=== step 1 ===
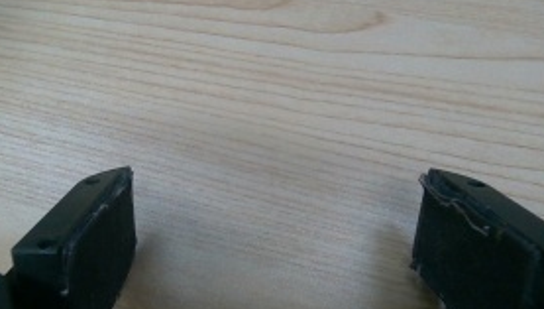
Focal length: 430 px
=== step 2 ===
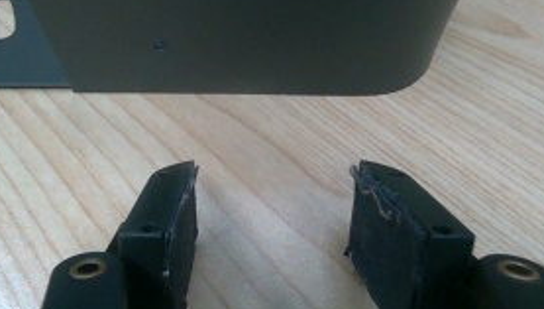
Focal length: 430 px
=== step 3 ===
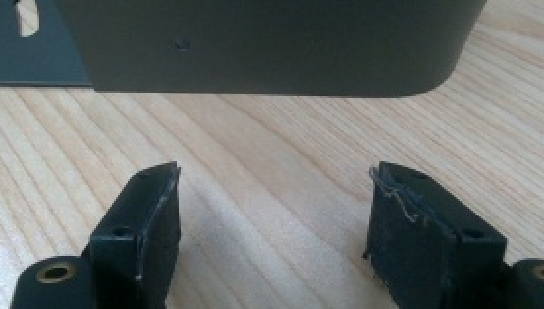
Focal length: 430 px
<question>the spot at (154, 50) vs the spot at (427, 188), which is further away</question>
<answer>The spot at (154, 50) is further.</answer>
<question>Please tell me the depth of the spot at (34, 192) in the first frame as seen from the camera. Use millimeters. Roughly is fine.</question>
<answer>About 108 mm from the camera.</answer>
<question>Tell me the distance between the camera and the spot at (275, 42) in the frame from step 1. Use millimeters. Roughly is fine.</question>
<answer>That's 141 mm.</answer>
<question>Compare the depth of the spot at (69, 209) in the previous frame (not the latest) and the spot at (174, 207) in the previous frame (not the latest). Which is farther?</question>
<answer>The spot at (69, 209) in the previous frame (not the latest), I'd say.</answer>
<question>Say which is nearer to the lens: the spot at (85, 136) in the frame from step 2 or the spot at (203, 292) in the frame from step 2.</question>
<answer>The spot at (203, 292) in the frame from step 2, I think.</answer>
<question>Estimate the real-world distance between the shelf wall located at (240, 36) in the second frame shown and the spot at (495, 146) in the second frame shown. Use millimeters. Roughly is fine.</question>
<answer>It comes to 81 mm.</answer>
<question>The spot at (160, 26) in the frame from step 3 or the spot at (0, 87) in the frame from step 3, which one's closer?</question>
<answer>Looks like the spot at (160, 26) in the frame from step 3.</answer>
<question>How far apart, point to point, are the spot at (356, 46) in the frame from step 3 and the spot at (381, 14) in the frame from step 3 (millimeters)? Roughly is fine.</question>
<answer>approx 11 mm</answer>
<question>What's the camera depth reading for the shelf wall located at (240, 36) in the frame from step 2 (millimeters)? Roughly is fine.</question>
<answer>It's about 118 mm away.</answer>
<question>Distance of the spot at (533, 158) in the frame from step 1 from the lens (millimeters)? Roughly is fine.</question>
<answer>Looks like 123 mm.</answer>
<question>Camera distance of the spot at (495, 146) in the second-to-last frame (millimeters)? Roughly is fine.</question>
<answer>131 mm or so.</answer>
